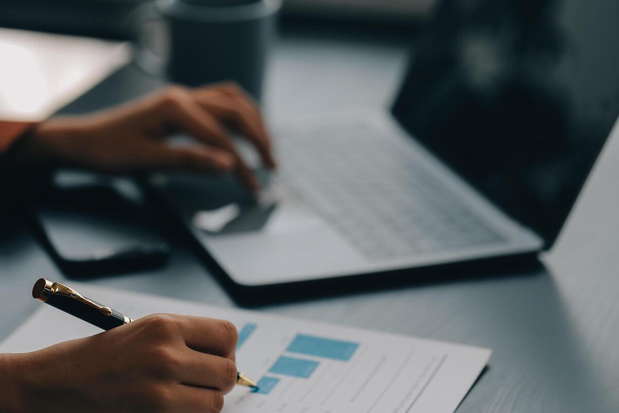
What's the depth of the black and gold pen at pixel (x=91, y=311) in this frame? -> 63.8cm
Could you figure out which of the black smartphone and the pen clip is farther away? -> the black smartphone
Find the distance between the laptop keyboard and the camera. -> 87.3cm
Looking at this photo, what's the depth of the spot at (x=457, y=73)? -> 94.1cm
